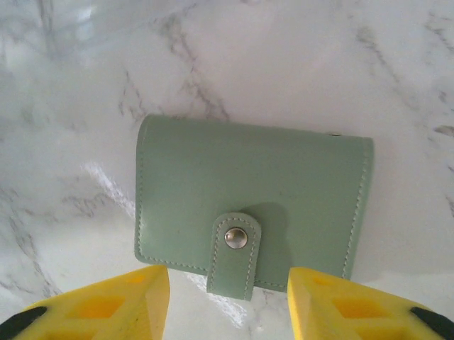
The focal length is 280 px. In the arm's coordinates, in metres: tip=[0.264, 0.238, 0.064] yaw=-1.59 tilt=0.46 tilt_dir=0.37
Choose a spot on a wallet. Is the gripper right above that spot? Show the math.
Wallet: pixel (242, 203)
Going straight down, the gripper lands at: (242, 252)
Error right in the picture ≈ 0.000 m
Error up in the picture ≈ 0.022 m
Picture right, in the arm's axes = (cos(yaw), sin(yaw)) = (cos(-1.59), sin(-1.59)) = (-0.019, -1.000)
Picture up, in the arm's axes = (-sin(yaw), cos(yaw)) = (1.000, -0.019)
Move = error right * picture right + error up * picture up = 0.000 * (-0.019, -1.000) + 0.022 * (1.000, -0.019) = (0.022, 0.000) m
New position = tip + move = (0.264, 0.238) + (0.022, 0.000) = (0.286, 0.238) m
Distance to move = sqrt(0.022^2 + 0.000^2) = 0.022 m
Lined up (within 0.02 m)? 0.022 >= 0.02, so no
